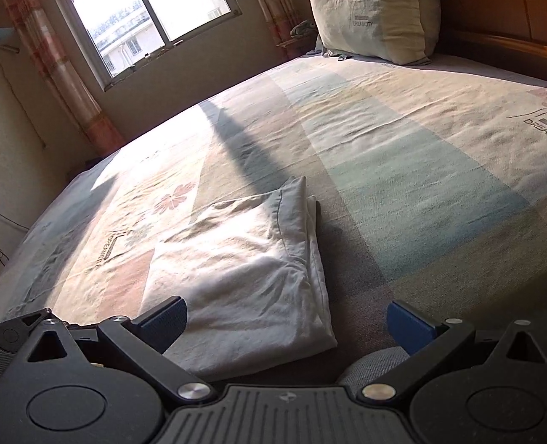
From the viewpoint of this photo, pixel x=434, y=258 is 261 mm away.
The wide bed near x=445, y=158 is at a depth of 356 mm.
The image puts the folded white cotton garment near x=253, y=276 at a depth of 316 mm.
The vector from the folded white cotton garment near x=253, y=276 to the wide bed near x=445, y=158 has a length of 283 mm.
